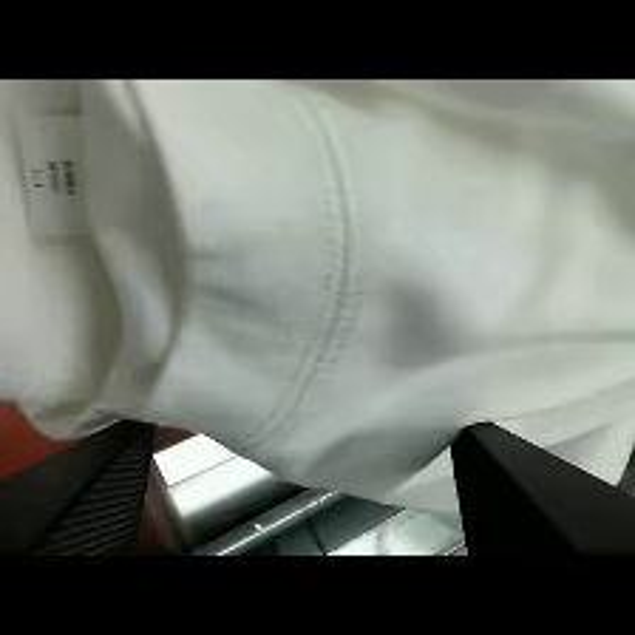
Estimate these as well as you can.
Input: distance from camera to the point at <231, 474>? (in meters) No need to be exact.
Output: I'd estimate 0.25 m.
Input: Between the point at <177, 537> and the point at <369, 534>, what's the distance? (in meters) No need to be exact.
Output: Looks like 0.08 m.
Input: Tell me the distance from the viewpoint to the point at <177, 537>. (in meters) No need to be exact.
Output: Close to 0.25 m.
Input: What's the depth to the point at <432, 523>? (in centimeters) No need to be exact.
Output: About 30 cm from the camera.
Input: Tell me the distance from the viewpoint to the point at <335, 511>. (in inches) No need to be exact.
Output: About 11 in from the camera.
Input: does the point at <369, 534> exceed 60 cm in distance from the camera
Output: No
